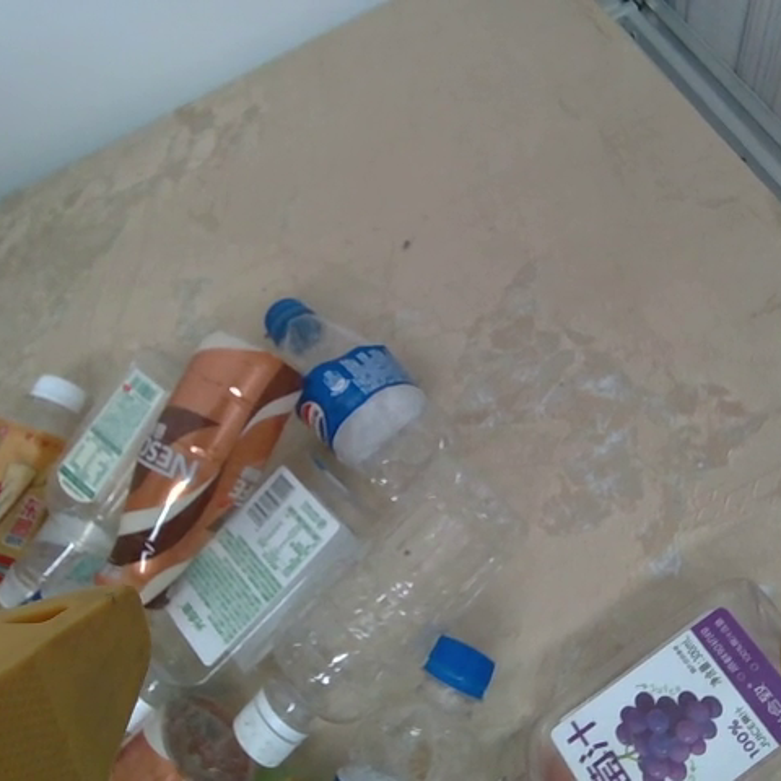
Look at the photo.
If the robot picked up the grape-label bottle at (692, 716) and carried it over to the blue label at (373, 440), would it move up or down in the image? Up.
gripper needs to line up with the blue label at (373, 440) — move left or right? Left.
Which way must the grape-label bottle at (692, 716) move to be centred horizontally in the photo, right or left? Left.
